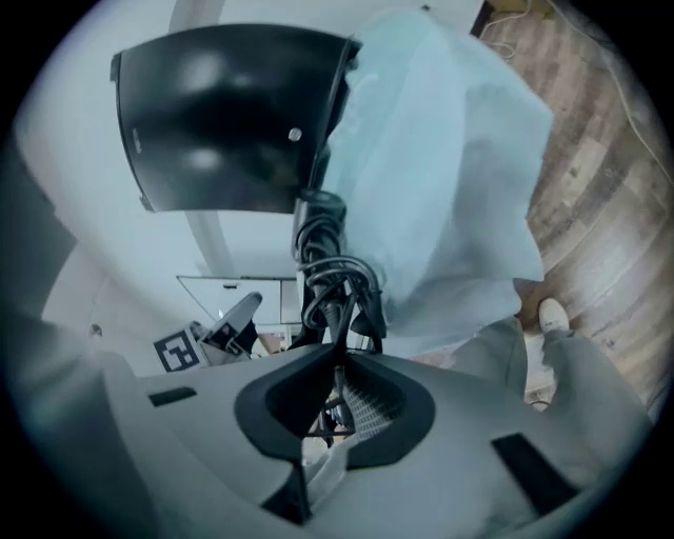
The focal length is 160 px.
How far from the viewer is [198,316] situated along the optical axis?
1.975 m

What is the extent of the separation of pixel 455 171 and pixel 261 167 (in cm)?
33.8

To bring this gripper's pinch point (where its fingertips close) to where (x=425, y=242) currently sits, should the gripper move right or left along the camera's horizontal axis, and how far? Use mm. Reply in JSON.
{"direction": "right", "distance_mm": 72}

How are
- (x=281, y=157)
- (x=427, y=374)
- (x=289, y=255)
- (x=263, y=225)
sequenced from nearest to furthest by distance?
(x=427, y=374)
(x=281, y=157)
(x=263, y=225)
(x=289, y=255)

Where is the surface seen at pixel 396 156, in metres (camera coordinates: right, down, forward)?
(0.049, -0.093, 0.114)

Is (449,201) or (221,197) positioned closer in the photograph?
(449,201)

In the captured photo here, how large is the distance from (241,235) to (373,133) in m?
1.308

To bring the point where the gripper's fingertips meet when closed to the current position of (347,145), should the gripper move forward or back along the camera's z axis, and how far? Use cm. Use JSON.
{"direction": "forward", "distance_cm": 10.0}

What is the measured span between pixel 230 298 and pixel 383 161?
167.1 cm

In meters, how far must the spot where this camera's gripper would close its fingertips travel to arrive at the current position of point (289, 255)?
1.432

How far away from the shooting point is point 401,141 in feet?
0.342

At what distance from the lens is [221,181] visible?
0.905ft

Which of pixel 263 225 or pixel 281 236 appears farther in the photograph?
pixel 281 236

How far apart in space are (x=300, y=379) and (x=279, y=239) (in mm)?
1329

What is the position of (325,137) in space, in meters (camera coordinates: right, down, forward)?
(-0.024, -0.251, 0.257)

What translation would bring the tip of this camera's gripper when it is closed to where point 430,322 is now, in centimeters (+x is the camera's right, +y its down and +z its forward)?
(8.6, -0.5, 1.5)

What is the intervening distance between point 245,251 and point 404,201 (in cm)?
147.9

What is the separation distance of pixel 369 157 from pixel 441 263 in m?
0.135

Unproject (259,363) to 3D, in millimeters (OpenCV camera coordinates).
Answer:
(-41, 51, 71)

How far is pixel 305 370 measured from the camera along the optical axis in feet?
0.238

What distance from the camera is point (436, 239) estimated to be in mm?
101

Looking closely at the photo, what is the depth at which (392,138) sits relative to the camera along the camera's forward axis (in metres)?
0.113

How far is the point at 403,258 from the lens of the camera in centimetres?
12.7

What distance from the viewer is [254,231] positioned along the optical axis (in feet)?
3.767

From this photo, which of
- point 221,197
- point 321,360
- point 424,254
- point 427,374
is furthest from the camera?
point 221,197

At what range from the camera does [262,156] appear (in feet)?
0.848

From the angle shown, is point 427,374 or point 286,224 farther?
point 286,224
